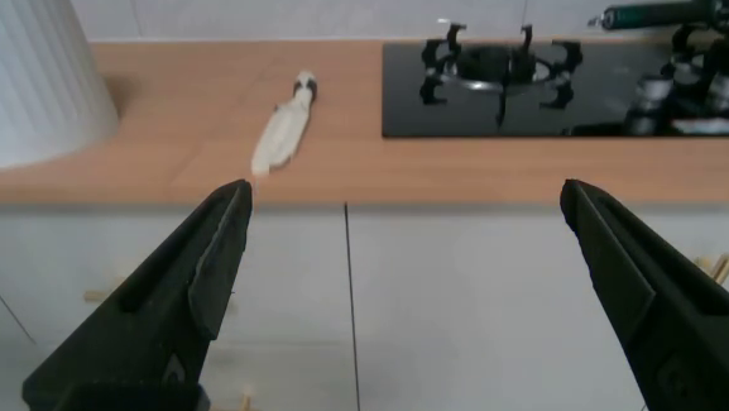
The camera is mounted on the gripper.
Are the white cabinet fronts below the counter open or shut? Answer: They are shut.
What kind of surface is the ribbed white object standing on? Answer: It is standing on a light wood-coloured countertop.
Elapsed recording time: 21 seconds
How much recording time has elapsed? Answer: The elapsed recording time is 21 seconds.
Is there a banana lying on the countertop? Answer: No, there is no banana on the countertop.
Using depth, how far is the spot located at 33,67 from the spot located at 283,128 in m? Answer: Best guess: 0.234 m.
